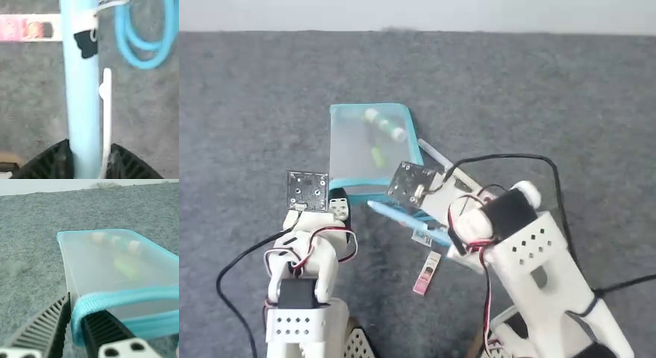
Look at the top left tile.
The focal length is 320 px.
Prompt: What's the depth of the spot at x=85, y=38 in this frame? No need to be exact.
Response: ~0.10 metres

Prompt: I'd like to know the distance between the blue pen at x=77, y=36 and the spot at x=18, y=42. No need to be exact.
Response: ~0.12 metres

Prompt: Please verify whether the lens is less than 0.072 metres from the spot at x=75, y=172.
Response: Nope

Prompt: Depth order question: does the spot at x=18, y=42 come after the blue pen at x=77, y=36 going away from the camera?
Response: Yep

